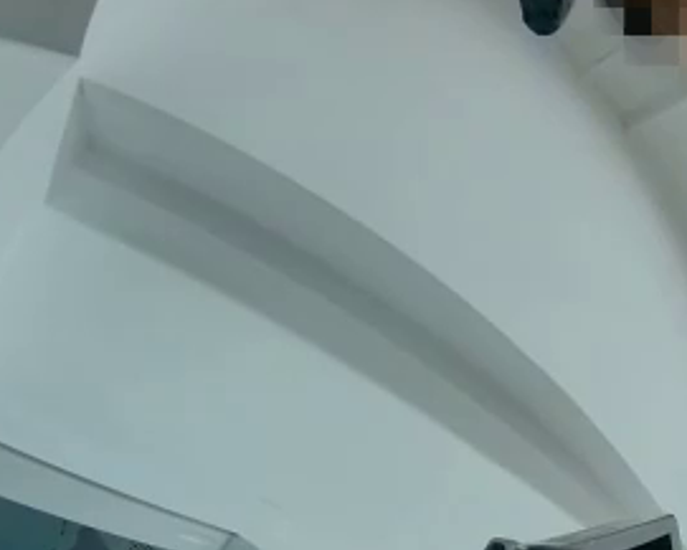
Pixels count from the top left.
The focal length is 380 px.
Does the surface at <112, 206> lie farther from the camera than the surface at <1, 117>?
Yes.
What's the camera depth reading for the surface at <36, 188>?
46.7cm.
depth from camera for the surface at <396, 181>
70.0cm.
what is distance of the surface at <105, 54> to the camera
49.5cm.
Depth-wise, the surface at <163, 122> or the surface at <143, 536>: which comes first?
The surface at <143, 536>.
